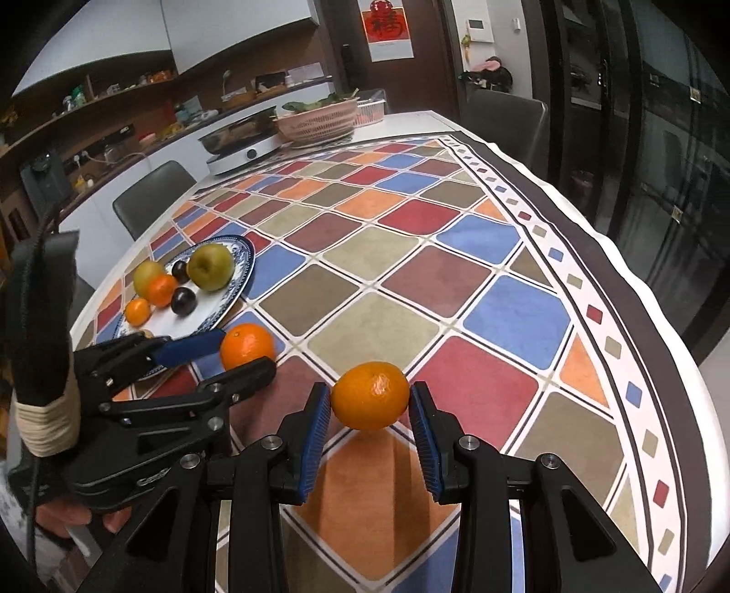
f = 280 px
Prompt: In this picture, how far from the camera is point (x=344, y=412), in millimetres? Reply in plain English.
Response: In this image, the depth of point (x=344, y=412) is roughly 110 millimeters.

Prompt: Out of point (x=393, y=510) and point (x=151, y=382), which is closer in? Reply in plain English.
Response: Of point (x=151, y=382) and point (x=393, y=510), the one nearer the lens is point (x=393, y=510).

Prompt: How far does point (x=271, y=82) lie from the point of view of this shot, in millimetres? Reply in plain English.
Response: The camera is separated from point (x=271, y=82) by 1386 millimeters.

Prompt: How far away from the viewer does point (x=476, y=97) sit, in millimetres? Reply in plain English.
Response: The distance between the camera and point (x=476, y=97) comes out to 572 millimeters.

